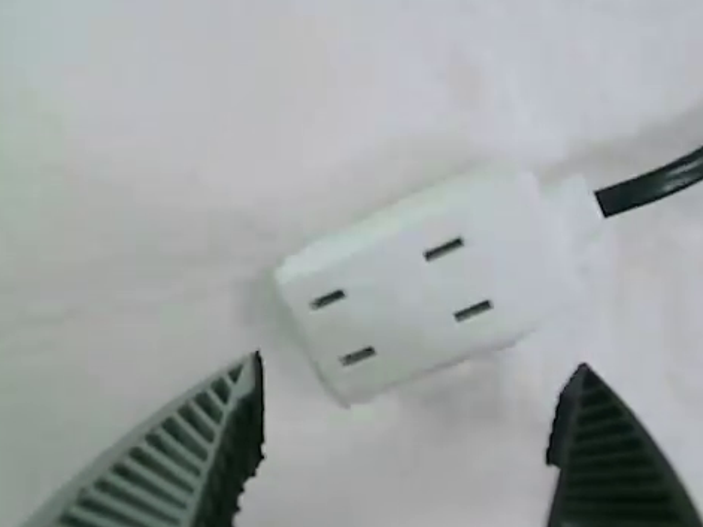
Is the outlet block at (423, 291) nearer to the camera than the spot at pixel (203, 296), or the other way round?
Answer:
the outlet block at (423, 291)
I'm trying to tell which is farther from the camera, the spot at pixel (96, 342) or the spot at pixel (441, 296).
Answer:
the spot at pixel (96, 342)
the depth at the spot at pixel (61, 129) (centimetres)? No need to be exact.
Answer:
14 cm
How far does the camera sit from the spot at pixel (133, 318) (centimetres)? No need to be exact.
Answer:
15 cm
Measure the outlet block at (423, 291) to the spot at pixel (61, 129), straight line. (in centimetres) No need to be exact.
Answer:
8 cm
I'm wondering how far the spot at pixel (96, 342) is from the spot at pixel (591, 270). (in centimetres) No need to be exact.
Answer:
11 cm
